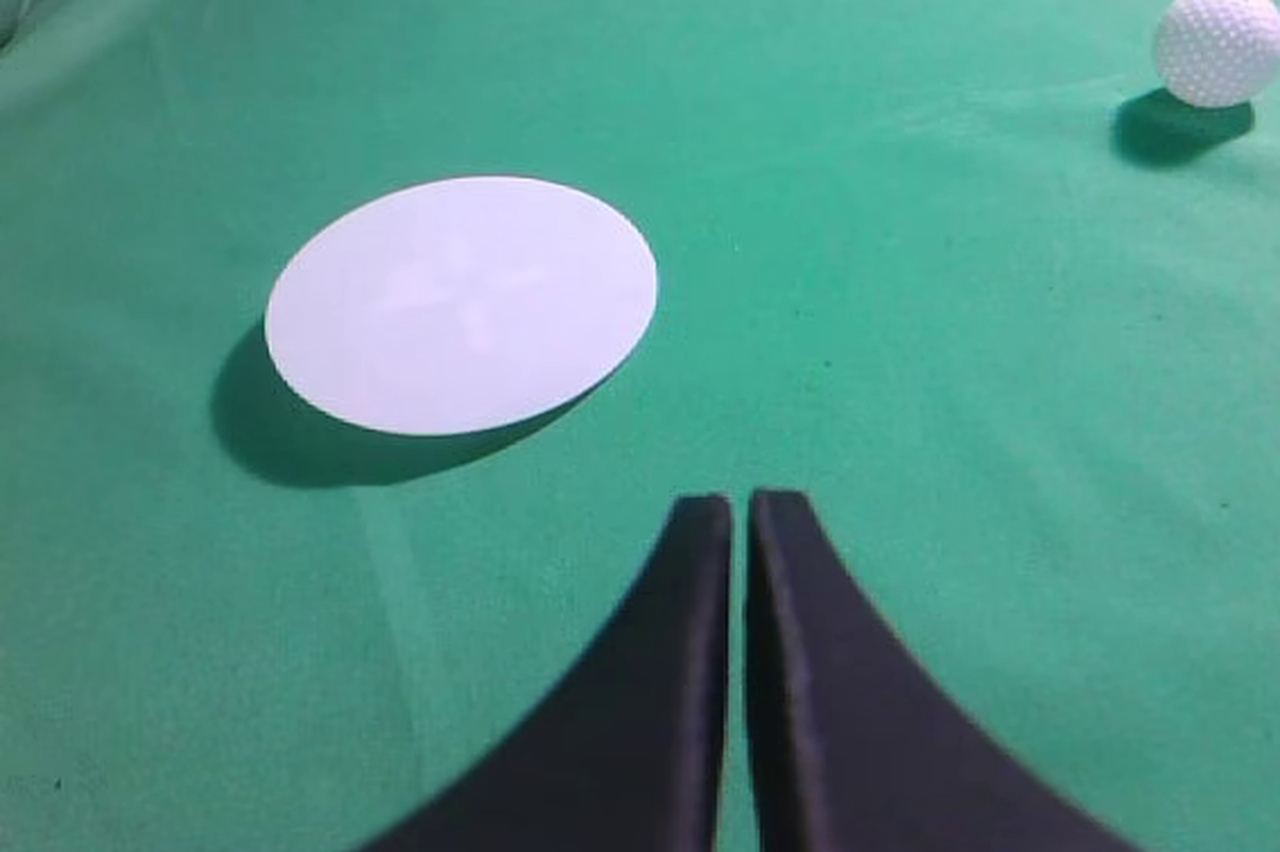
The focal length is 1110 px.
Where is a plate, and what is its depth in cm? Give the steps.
Pixel: (462, 303)
Edge pixels: (268, 341), (655, 269)
Size in the image = sqrt((655 - 268)^2 + (341 - 269)^2) = 394 px
True size: about 11.8 cm
Depth = focal length * true size / size in the image = 1110 * 11.8 / 394 = 33.2 cm
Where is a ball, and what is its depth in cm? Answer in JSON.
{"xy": [1222, 41], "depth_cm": 35.4}
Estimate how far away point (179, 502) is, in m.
0.309
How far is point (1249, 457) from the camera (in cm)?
26.9
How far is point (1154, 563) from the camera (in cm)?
25.1
